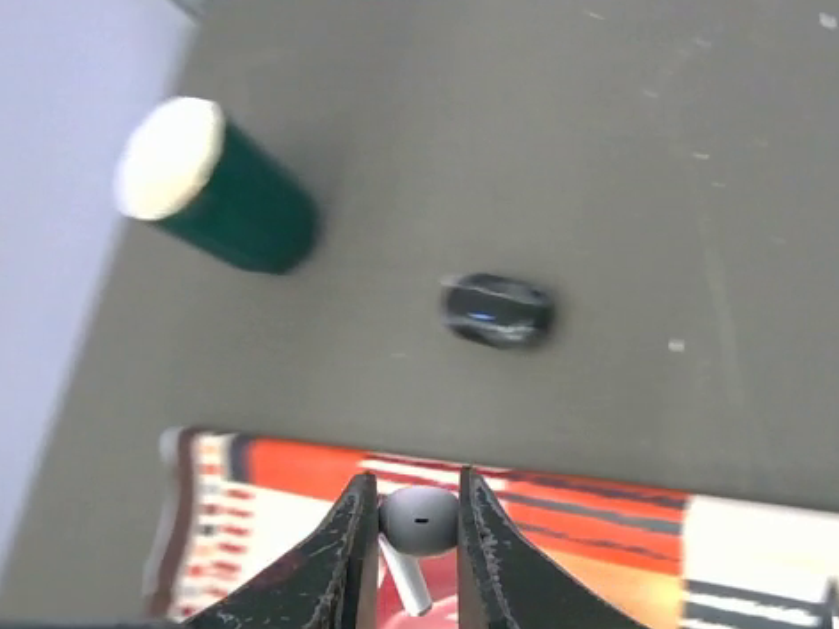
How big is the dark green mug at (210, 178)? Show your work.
Physical span ≈ 13.2 cm
Endpoints: (128, 139), (316, 228)
Apparent span = √((316 - 128)² + (228 - 139)²) = 208 px
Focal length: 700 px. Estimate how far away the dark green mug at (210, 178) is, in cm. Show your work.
Depth = focal length · physical span / apparent span = 700 · 13.2 / 208 = 44.4 cm
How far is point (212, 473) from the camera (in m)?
0.480
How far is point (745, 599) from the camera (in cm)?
30.2
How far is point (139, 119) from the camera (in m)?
0.689
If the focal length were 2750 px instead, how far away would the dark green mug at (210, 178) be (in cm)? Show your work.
Depth = focal length · physical span / apparent span = 2750 · 13.2 / 208 = 174.5 cm
